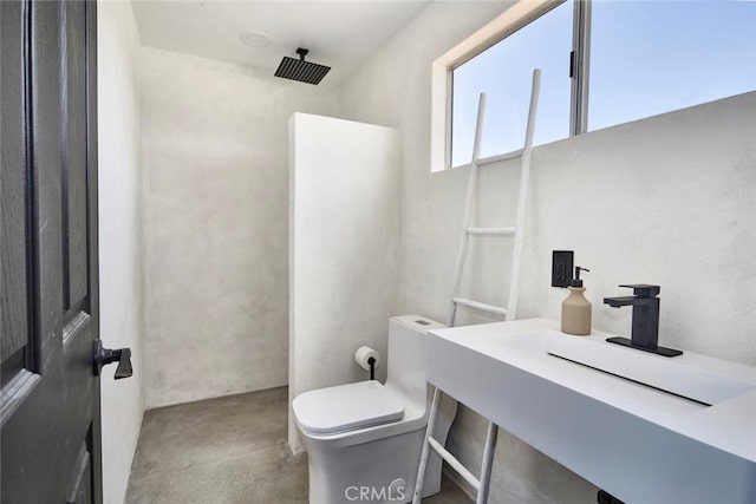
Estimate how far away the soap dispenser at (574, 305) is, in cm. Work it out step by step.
Edge pixels: (577, 265), (577, 335)
Physical span ~ 22.1 cm
Apparent span = 335 - 265 = 70 px
Focal length ~ 380 px
Distance from the camera = focal length * physical span / apparent span = 380 * 22.1 / 70 = 120.0 cm
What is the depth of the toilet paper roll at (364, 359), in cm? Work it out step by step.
Edge pixels: (354, 358), (380, 358)
Physical span ~ 14.5 cm
Apparent span = 380 - 354 = 26 px
Distance from the camera = focal length * physical span / apparent span = 380 * 14.5 / 26 = 211.9 cm
